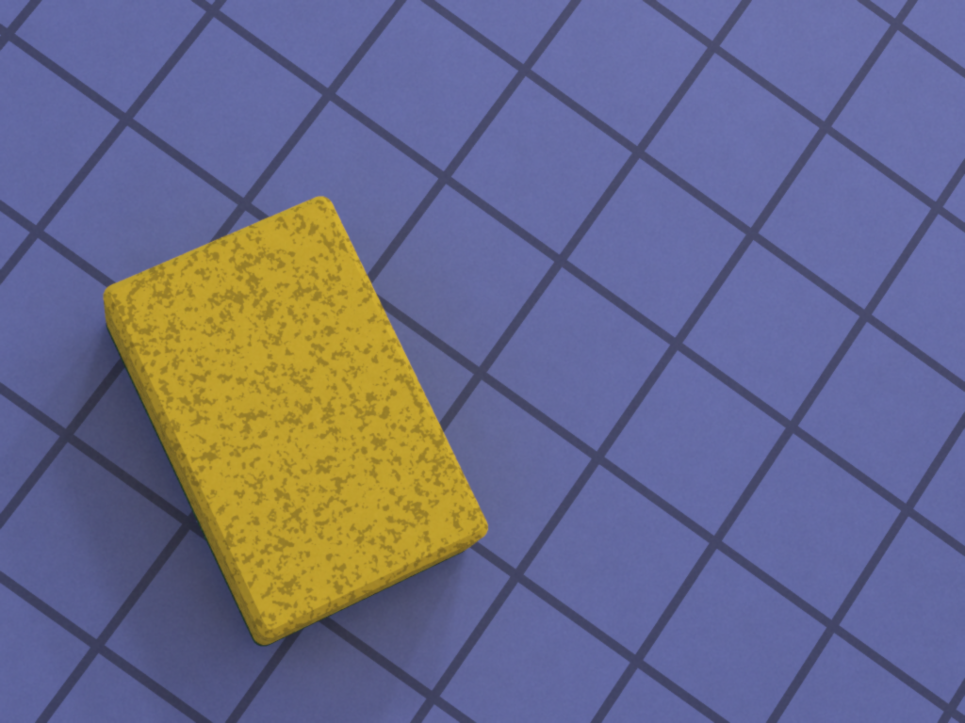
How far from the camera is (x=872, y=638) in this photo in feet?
1.965

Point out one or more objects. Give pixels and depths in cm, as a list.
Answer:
- sponge (292,419): 54.7 cm

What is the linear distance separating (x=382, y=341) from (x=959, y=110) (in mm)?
202

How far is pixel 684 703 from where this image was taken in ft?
1.926

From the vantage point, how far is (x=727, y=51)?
627mm

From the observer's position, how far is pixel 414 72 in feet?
2.005

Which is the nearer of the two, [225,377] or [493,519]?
[225,377]

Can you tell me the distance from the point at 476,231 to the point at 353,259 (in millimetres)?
57

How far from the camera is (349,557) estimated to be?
543 millimetres

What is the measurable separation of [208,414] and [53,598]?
0.232ft

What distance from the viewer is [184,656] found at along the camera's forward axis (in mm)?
569

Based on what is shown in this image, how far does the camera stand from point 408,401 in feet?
1.814

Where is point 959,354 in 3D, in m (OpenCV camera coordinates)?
(0.141, -0.002, 0.620)

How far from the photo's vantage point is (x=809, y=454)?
0.607 meters

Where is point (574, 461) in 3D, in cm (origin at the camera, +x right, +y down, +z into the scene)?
(2.6, 2.8, 59.6)

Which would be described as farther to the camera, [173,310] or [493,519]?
[493,519]

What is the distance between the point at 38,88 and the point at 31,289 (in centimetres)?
5.8
